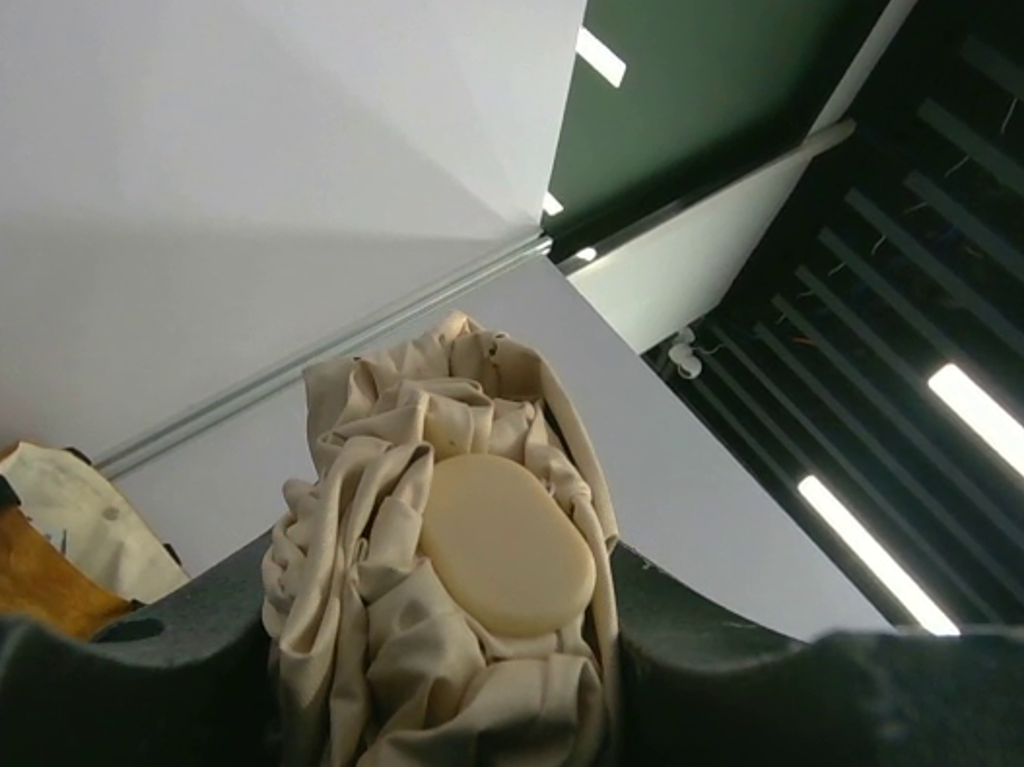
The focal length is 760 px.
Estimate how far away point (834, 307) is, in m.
2.124
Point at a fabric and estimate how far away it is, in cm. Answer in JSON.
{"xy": [442, 736], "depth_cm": 7.2}
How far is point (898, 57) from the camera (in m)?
1.643
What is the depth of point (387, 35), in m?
0.689
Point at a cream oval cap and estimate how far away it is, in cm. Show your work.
Position in the image: (510, 558)
Edges: (436, 464), (562, 624)
Size in pixels = sqrt((562 - 436)^2 + (624 - 464)^2) = 204 px
True size: about 2.4 cm
Depth = focal length * true size / size in pixels = 760 * 2.4 / 204 = 8.9 cm
